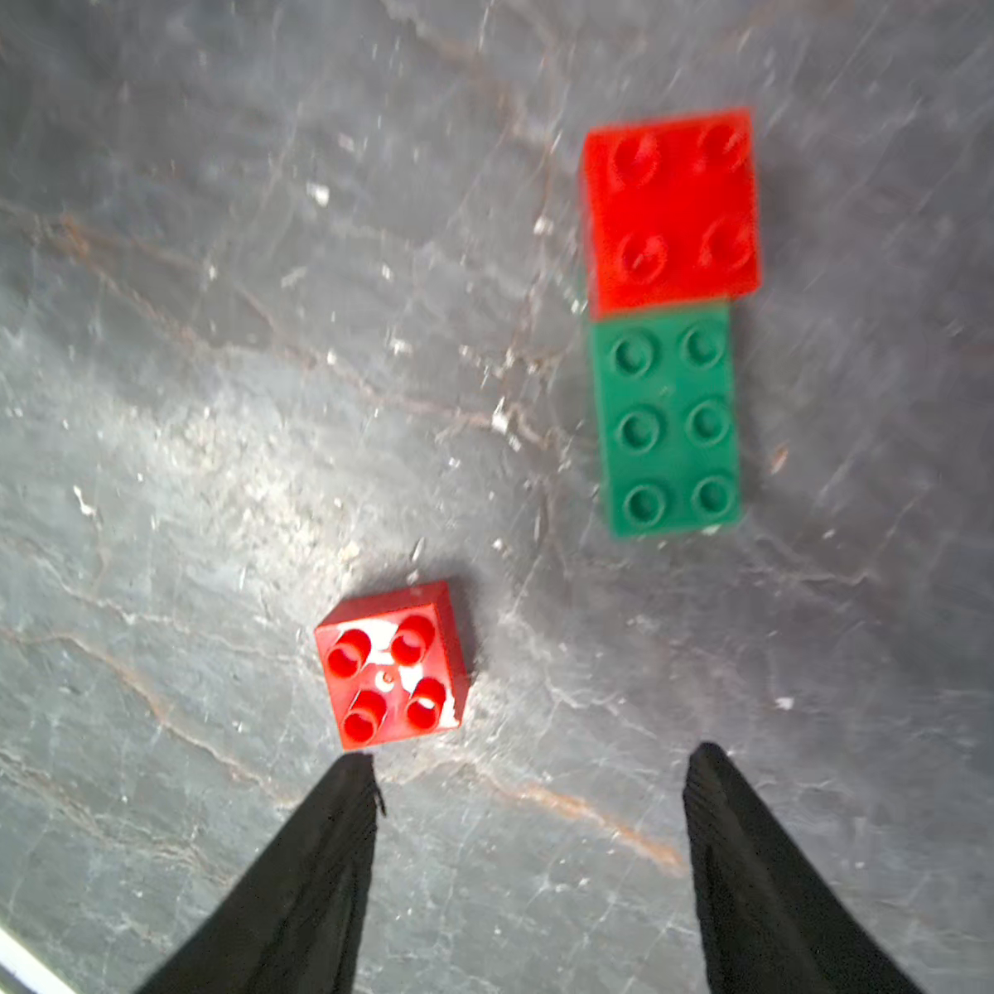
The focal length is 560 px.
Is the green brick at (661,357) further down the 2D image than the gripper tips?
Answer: No.
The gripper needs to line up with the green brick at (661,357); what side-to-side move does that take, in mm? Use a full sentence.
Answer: Seen from the wrist camera, the green brick at (661,357) is offset from the fingertips by 30 mm right.
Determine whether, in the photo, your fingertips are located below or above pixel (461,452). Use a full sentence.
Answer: The fingertips appear below pixel (461,452) in the photo.
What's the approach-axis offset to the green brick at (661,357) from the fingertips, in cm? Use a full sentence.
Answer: Moving straight along its axis, the tool tip reaches the level of the green brick at (661,357) after 6.4 cm.
